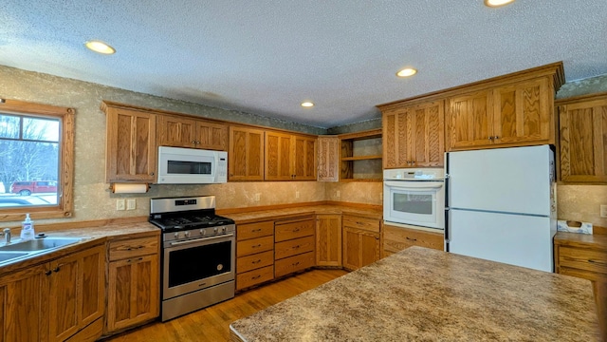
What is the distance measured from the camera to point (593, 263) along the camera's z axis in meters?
2.09

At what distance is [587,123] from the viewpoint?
234 centimetres

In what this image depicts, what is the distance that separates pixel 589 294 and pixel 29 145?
13.6 ft

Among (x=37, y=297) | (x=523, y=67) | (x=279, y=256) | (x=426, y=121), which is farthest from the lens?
(x=279, y=256)

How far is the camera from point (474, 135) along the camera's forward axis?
8.59ft

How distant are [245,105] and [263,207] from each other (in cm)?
153

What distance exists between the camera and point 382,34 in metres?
1.74

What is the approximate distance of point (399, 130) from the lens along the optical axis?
3.23 meters

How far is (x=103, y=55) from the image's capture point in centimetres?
206

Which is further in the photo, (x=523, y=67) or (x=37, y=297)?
(x=523, y=67)

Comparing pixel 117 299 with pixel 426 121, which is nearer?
pixel 117 299

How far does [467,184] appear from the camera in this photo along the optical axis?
2578 millimetres

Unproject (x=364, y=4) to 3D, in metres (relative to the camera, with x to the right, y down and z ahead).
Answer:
(0.34, -0.92, 1.44)

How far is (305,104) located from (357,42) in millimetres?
1587

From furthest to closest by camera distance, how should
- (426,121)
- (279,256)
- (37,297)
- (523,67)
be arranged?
(279,256), (426,121), (523,67), (37,297)

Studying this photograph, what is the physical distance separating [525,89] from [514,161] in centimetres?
65

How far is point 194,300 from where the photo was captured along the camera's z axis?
2729 mm

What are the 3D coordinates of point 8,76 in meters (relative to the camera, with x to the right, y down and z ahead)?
(-2.62, -0.84, 2.30)

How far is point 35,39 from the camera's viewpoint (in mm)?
1832

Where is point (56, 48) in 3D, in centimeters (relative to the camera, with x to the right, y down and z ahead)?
(-187, -92, 197)

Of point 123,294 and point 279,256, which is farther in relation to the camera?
point 279,256

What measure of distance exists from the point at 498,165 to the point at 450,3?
1.63m

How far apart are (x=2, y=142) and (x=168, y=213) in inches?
60.4
